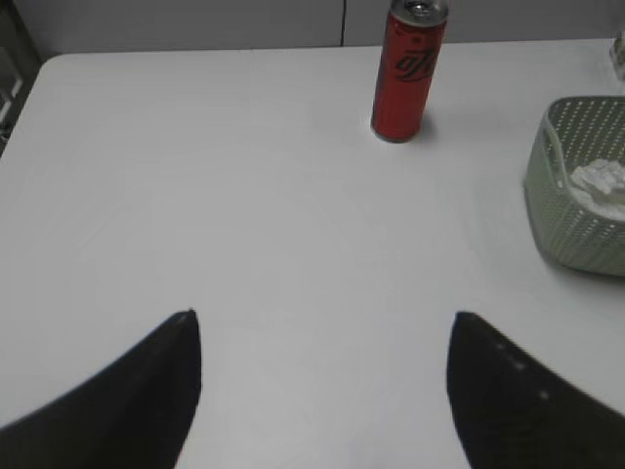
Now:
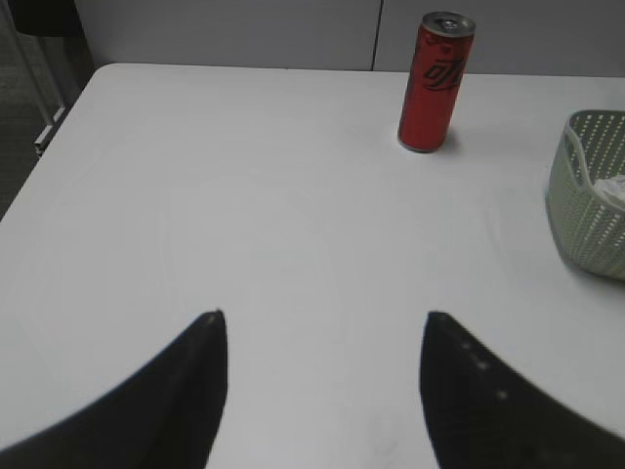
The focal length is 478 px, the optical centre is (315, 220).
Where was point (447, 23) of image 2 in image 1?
[418, 9]
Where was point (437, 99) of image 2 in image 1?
[410, 89]
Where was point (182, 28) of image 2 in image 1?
[131, 12]
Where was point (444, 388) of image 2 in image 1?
on the gripper
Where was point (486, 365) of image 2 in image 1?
on the gripper
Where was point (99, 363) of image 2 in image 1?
hidden
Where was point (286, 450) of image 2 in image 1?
out of view
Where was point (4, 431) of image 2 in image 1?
out of view
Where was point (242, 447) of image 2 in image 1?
out of view
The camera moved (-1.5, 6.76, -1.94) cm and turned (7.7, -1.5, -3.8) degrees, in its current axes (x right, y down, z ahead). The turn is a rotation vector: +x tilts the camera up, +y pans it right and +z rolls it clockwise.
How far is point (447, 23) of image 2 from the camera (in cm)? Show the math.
In image 1: (418, 9)
Lens distortion: small
Corrected for the turn = (418, 9) rotated by (-7.7, 1.5, 3.8) degrees = (437, 88)
Shift in y = 88 - 23 = 65 px
Pixels from centre = 88 - 220 = -132 px
Depth = (focal length * move down - pixels from centre * move ahead) / shift = (478 * 6.76 - (-132) * (-1.94)) / 65 = (3231.28 - 256.08) / 65 = 2975.2 / 65 = 45.8 cm
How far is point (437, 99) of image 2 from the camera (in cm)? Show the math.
In image 1: (410, 89)
Lens distortion: small
Corrected for the turn = (410, 89) rotated by (-7.7, 1.5, 3.8) degrees = (427, 162)
Shift in y = 162 - 99 = 63 px
Pixels from centre = 162 - 220 = -58 px
Depth = (focal length * move down - pixels from centre * move ahead) / shift = (478 * 6.76 - (-58) * (-1.94)) / 63 = (3231.28 - 112.52) / 63 = 3118.76 / 63 = 49.5 cm
